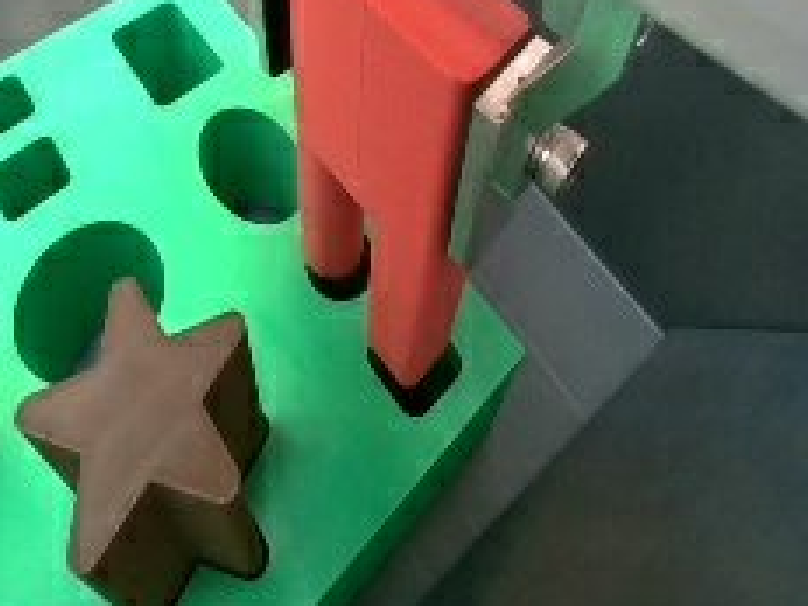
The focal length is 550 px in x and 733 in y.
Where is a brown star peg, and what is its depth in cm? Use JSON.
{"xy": [148, 453], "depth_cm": 11.9}
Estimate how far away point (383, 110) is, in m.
0.123
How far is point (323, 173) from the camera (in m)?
0.168
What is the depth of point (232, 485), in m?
0.117
